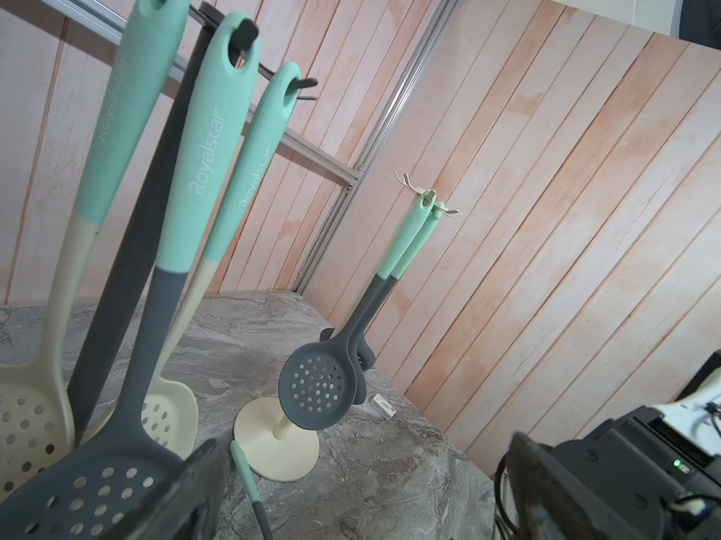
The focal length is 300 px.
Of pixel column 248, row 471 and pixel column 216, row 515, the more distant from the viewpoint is pixel column 248, row 471.
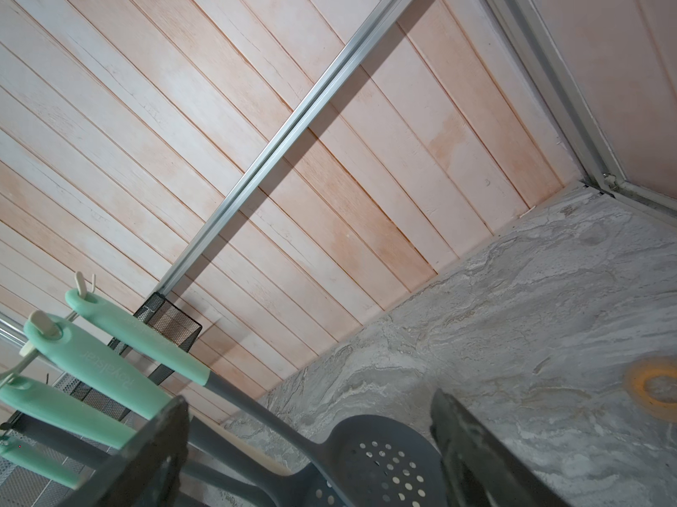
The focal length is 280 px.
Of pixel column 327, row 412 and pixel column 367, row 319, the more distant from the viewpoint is pixel column 367, row 319.
